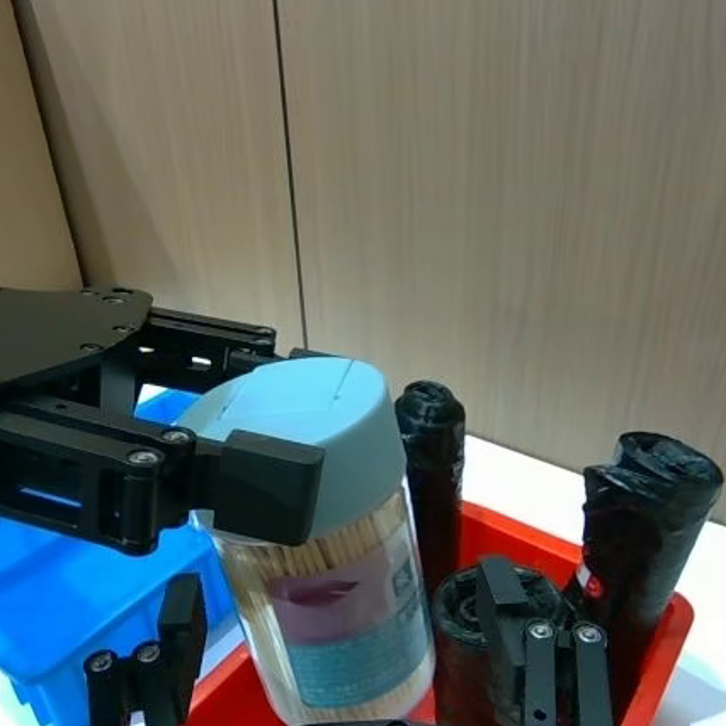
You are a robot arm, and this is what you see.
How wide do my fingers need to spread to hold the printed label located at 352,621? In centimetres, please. 3.3 centimetres.
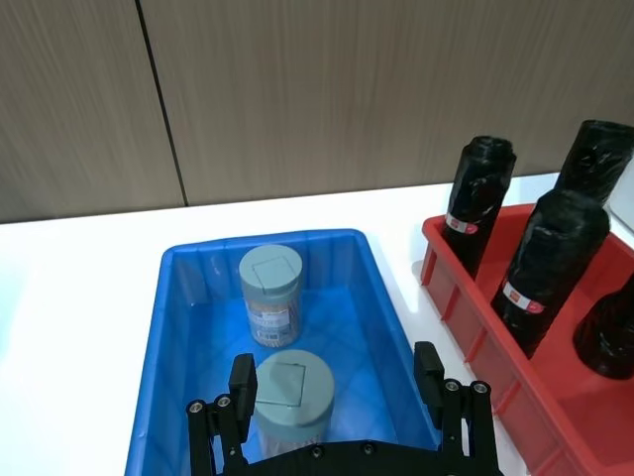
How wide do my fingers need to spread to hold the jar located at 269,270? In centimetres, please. 4.2 centimetres.
